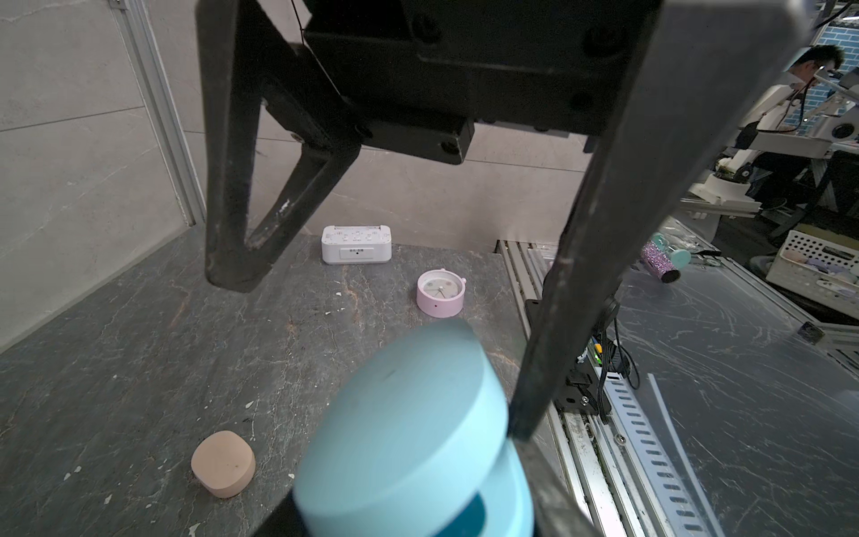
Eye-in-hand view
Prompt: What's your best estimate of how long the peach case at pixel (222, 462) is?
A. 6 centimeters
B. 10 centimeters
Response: A

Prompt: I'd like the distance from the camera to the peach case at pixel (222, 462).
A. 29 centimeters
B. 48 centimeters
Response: A

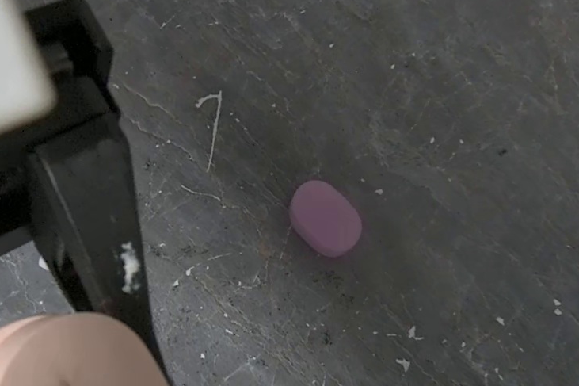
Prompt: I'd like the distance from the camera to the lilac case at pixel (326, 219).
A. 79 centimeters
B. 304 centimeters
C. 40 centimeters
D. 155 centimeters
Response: C

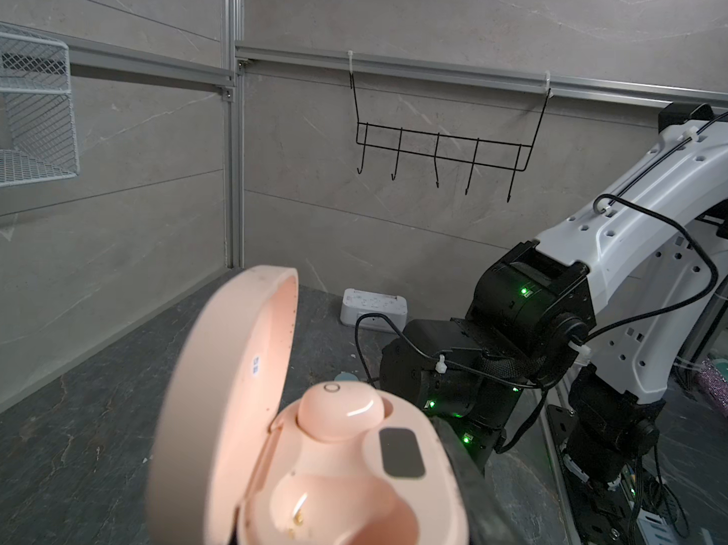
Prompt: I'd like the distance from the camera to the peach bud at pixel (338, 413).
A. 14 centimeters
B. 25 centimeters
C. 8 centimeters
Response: C

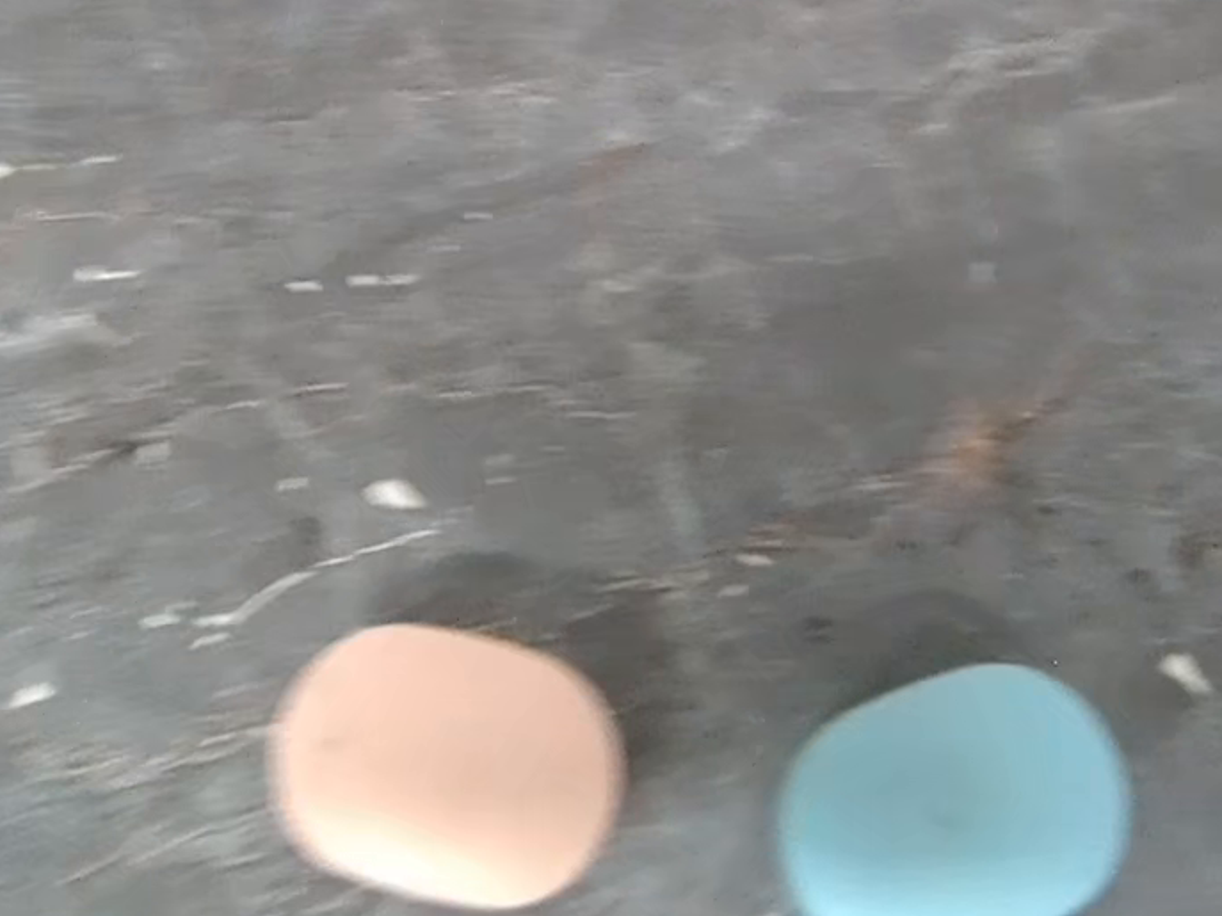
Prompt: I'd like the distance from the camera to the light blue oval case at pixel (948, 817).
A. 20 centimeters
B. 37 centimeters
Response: A

